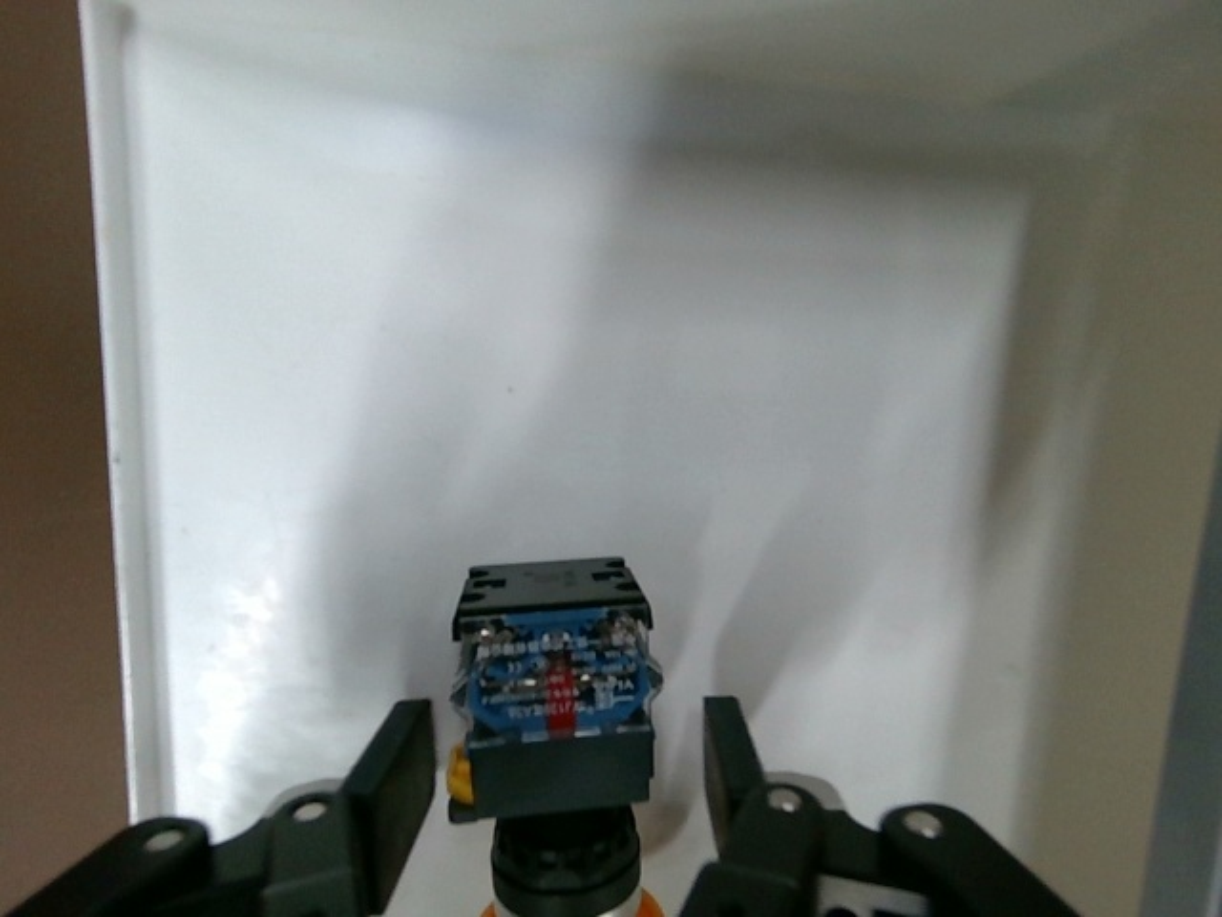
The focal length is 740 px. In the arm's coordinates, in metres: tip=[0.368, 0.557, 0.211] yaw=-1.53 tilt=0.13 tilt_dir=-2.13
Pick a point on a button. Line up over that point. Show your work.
Button: at (566, 753)
Where the gripper would land: (566, 730)
Offset right in the image ≈ -0.002 m
Offset up in the image ≈ 0.019 m, ignoring height (the point only appears below the landing spot because of the viewpoint)
Image right, in the arm's axes = (cos(yaw), sin(yaw)) = (cos(-1.53), sin(-1.53)) = (0.041, -0.999)
Image up, in the arm's axes = (-sin(yaw), cos(yaw)) = (0.999, 0.041)
Move = offset right × image right + offset up × image up = -0.002 × (0.041, -0.999) + 0.019 × (0.999, 0.041) = (0.019, 0.003) m
Goal = tip + move = (0.368, 0.557) + (0.019, 0.003) = (0.387, 0.560) m
Distance to move = √(0.019² + 0.003²) = 0.019 m
Lined up before the move (within 0.02 m)? 0.019 < 0.02, so yes
